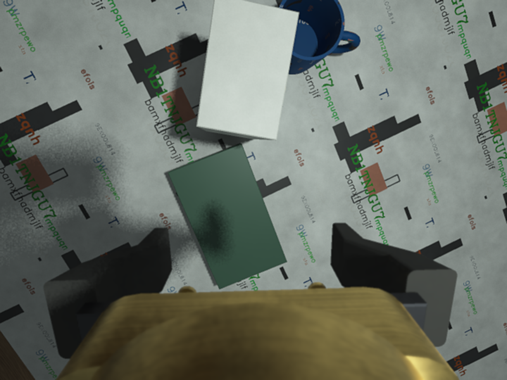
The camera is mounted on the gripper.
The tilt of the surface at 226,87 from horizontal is 0°.
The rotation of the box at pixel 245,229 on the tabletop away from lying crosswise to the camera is 69°.
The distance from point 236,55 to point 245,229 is 22.5 centimetres.
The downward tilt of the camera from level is 79°.
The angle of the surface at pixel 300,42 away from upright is 90°.
